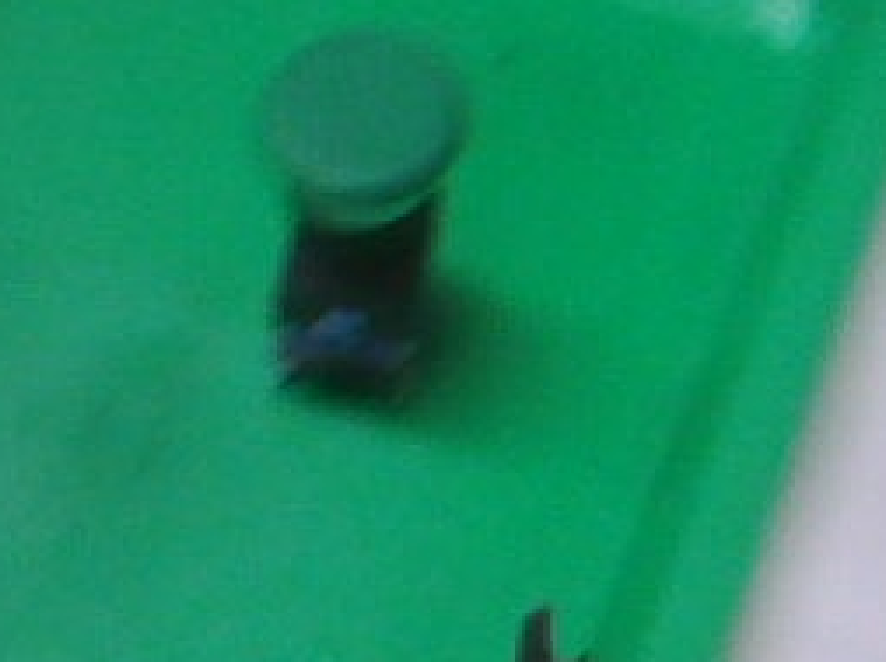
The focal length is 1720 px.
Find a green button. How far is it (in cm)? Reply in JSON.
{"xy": [365, 110], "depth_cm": 31.1}
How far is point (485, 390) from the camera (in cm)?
37.0
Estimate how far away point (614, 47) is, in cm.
42.1
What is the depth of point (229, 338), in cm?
37.2
